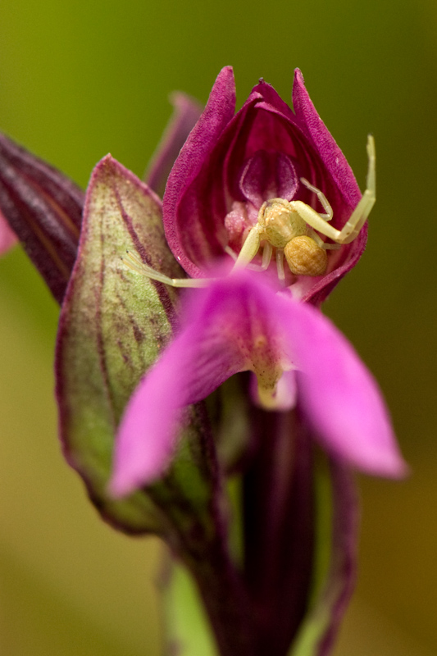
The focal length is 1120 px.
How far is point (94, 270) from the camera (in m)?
0.056
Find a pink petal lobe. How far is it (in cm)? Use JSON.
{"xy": [196, 372], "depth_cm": 5.0}
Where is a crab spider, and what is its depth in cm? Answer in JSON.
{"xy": [288, 235], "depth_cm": 5.4}
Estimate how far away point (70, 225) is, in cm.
6.1
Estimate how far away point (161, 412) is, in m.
0.045
